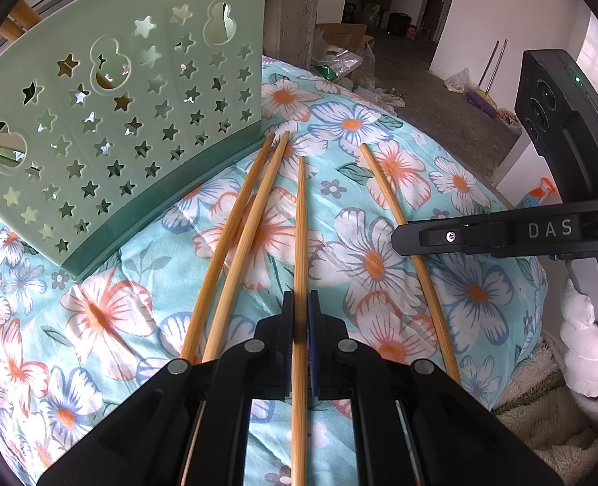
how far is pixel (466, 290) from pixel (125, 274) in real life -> 20.3 centimetres
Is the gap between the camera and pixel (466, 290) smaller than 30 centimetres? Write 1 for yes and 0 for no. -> 1
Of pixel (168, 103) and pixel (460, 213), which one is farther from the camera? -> pixel (460, 213)
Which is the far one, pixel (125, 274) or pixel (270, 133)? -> pixel (270, 133)
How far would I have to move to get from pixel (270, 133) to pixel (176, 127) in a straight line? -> 8.9 centimetres
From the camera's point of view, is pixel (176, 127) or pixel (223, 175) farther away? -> pixel (223, 175)
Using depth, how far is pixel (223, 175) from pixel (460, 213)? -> 17.9 centimetres
